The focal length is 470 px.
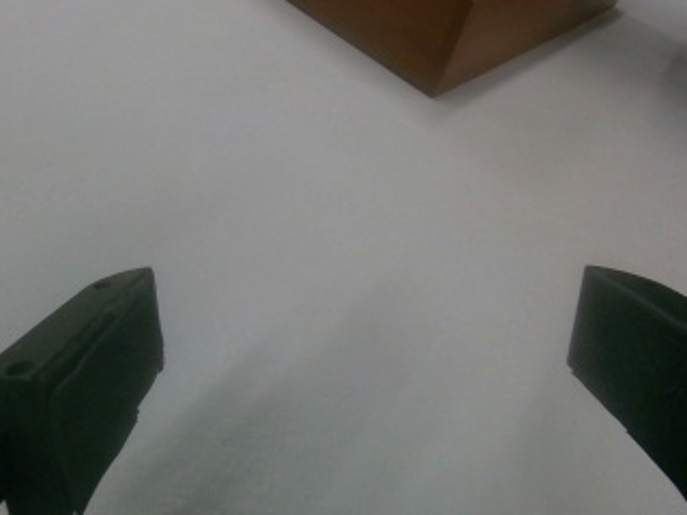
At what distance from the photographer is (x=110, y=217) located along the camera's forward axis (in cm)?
15.5

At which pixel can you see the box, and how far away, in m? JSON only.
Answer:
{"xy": [449, 41], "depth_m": 0.224}

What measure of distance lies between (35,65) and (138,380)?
186 millimetres

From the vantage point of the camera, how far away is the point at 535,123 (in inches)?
9.95

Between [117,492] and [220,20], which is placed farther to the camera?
[220,20]

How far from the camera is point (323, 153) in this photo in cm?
20.0

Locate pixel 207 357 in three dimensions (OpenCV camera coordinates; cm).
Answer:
(-4.0, 2.9, 13.3)

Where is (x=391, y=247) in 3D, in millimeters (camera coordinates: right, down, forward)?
(18, -4, 175)

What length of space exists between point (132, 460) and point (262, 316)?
0.05 metres

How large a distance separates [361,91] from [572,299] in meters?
0.14

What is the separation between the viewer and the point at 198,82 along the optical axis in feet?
0.70

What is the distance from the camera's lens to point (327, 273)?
0.528ft

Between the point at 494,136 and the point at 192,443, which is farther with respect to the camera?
the point at 494,136

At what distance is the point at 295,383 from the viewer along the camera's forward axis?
134 millimetres

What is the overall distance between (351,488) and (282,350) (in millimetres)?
42

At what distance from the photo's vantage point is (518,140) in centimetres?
23.9

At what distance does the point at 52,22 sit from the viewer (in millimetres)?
219

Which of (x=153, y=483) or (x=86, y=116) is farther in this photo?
(x=86, y=116)
